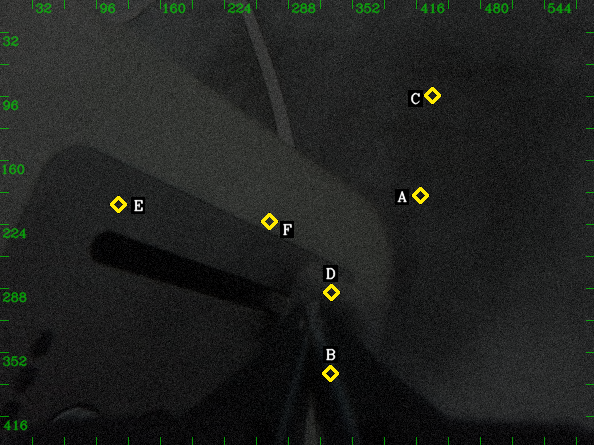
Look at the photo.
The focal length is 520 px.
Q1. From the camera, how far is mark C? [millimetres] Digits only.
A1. 230

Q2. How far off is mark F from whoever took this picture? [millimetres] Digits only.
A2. 137

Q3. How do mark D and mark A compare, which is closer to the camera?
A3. mark D

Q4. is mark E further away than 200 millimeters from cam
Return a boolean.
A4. false

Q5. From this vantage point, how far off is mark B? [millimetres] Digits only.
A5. 96

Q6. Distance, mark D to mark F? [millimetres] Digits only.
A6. 25

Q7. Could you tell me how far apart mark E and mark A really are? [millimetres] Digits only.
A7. 145

